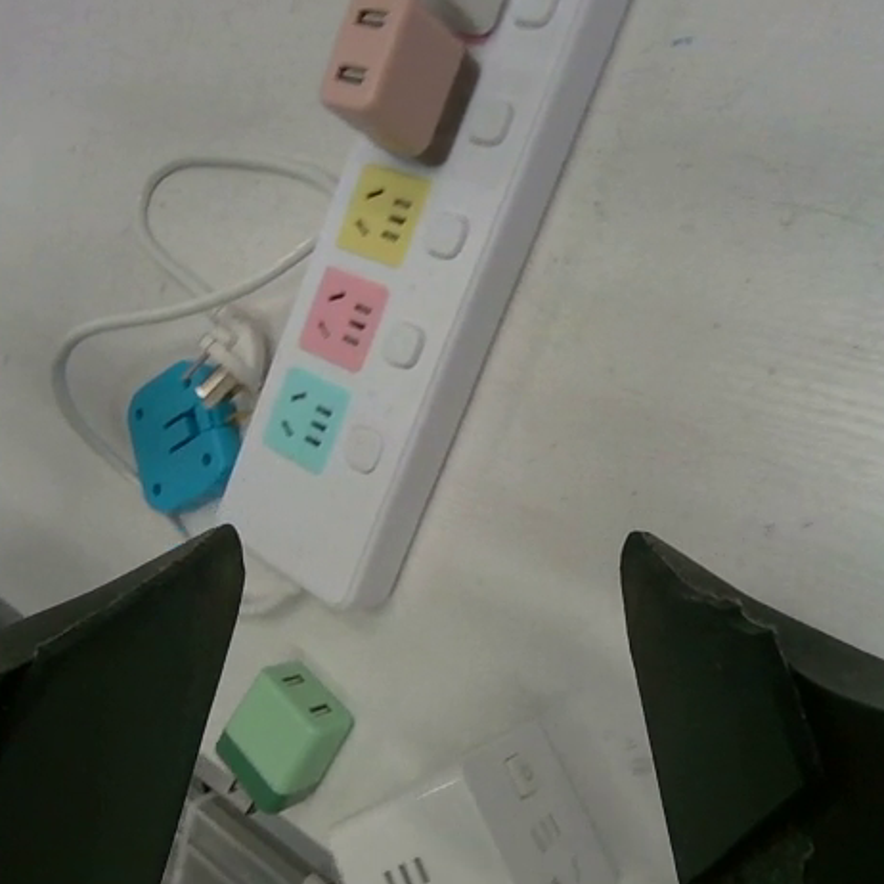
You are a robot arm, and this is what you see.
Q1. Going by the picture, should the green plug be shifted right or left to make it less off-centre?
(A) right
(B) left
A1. A

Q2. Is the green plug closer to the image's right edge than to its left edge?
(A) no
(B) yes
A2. A

